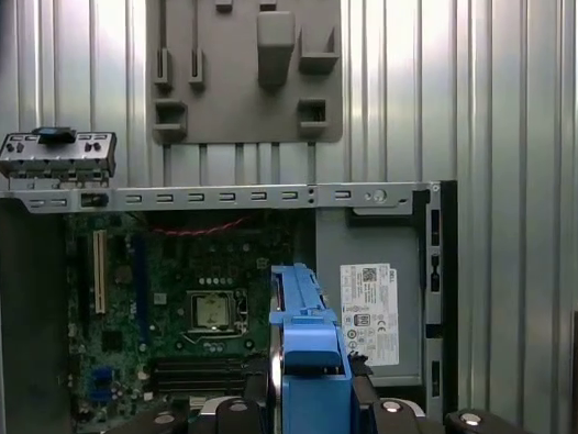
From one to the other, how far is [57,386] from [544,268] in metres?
0.542

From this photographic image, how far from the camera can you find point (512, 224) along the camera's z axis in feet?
1.624

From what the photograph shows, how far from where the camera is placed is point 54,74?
1.516 ft

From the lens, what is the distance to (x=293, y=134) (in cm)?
47.3

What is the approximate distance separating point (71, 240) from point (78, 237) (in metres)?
0.012

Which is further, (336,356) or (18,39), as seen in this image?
(18,39)

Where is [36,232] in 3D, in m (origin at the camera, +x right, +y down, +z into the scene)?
(-0.229, 0.014, 0.386)

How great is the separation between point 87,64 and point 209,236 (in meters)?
0.232

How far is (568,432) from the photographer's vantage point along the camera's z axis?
0.510 metres

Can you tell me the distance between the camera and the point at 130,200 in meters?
0.303

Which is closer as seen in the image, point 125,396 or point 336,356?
point 336,356

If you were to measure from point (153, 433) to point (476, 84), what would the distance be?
1.632ft

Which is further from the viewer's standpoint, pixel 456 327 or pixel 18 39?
pixel 18 39

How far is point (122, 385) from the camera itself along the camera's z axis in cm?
46.5

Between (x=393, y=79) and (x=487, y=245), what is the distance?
0.701 ft

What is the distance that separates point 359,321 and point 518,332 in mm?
273

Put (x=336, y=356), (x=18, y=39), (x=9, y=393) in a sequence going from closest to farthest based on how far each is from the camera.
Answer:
1. (x=336, y=356)
2. (x=9, y=393)
3. (x=18, y=39)

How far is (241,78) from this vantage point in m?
0.467

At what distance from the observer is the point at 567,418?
0.509m

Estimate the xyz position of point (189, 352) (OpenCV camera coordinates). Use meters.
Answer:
(-0.108, 0.146, 0.468)

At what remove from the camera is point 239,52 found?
46.4 cm

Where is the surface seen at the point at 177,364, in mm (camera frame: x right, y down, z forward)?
(-119, 157, 463)

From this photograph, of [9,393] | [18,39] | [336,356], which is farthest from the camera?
[18,39]
